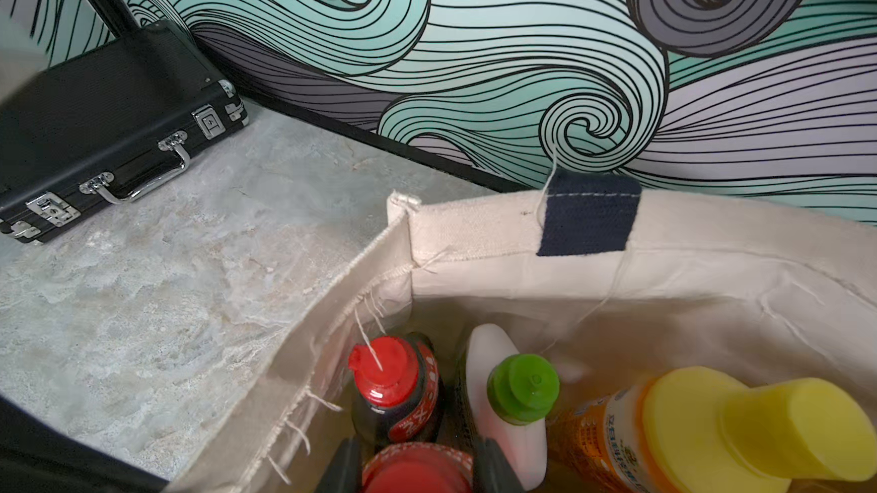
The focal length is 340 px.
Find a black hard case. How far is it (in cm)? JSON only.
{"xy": [94, 122], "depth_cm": 41.6}
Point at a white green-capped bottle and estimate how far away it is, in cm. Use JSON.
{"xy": [525, 390], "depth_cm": 15.9}
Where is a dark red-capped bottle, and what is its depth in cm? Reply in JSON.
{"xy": [391, 385], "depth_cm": 14.4}
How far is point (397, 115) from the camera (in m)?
0.488
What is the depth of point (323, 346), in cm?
14.0
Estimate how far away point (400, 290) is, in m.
0.173
